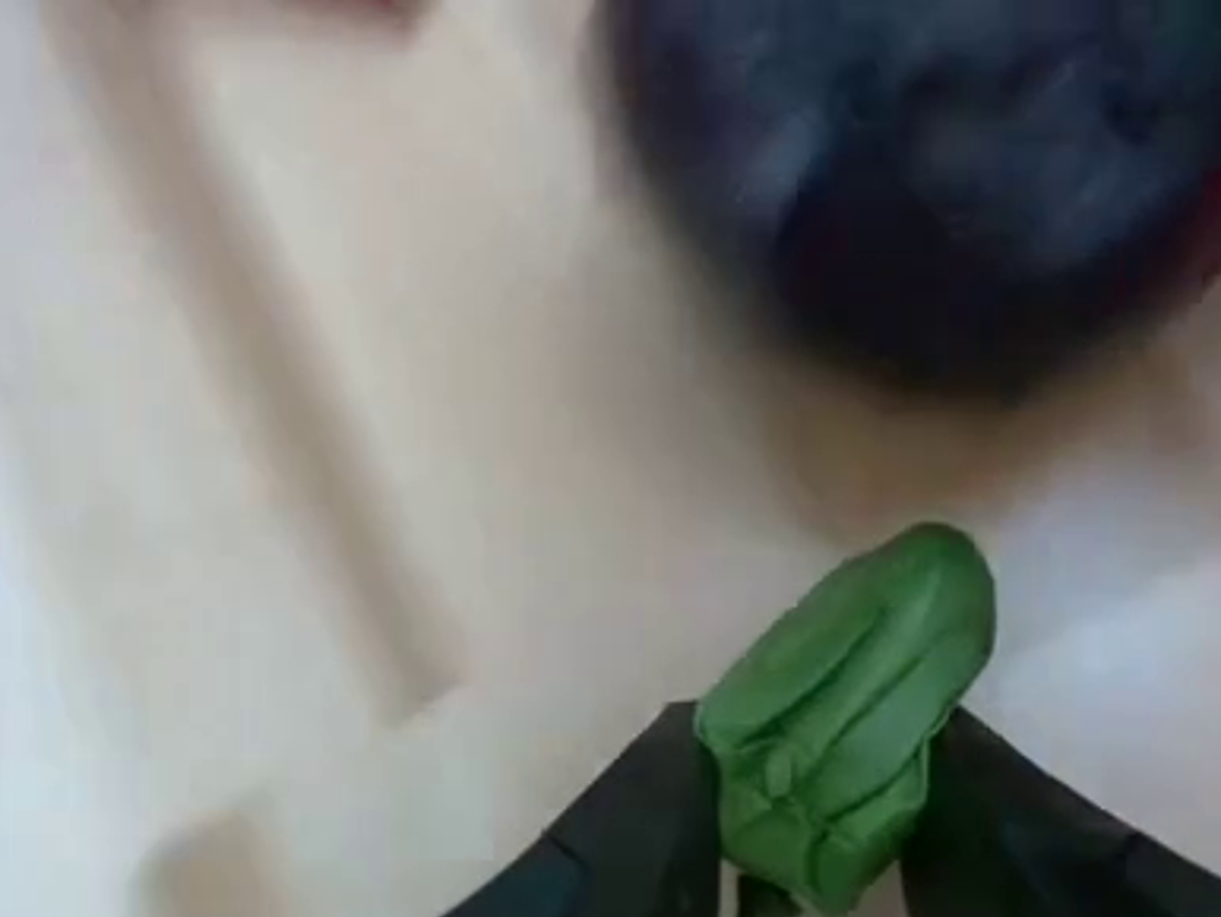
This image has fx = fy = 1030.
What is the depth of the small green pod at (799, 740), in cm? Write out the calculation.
Real size ≈ 2.2 cm
Edge pixels: (727, 675), (907, 839)
Size in the image = sqrt((907 - 727)^2 + (839 - 675)^2) = 244 px
Depth = focal length * real size / size in the image = 1030 * 2.2 / 244 = 9.3 cm
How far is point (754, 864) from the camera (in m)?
0.092
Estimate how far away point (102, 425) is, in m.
0.132
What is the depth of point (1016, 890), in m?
0.071
